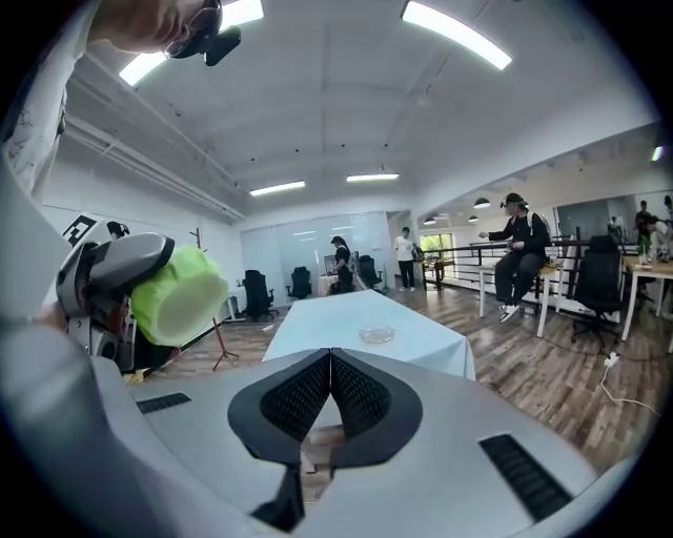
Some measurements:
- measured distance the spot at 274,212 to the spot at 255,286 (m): 2.22
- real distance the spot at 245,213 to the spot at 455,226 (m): 7.48
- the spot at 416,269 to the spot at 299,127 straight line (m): 4.33
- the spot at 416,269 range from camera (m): 4.12
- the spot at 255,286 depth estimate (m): 2.96
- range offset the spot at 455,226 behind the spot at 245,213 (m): 1.35
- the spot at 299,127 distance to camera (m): 2.34
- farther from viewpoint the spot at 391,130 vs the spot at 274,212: spot at 274,212
